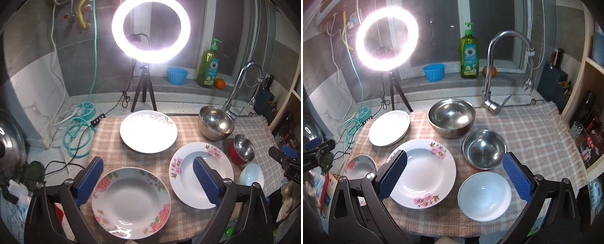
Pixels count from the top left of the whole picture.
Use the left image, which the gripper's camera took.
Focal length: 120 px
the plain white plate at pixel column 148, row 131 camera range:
39.5 centimetres
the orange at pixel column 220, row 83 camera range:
55.1 centimetres
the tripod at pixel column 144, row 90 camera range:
49.0 centimetres
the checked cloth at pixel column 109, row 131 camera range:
38.4 centimetres
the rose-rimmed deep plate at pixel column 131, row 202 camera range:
23.0 centimetres
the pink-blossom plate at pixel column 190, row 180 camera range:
27.2 centimetres
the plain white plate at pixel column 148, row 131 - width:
18.1 centimetres
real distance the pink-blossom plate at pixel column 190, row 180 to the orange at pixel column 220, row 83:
57.1 centimetres
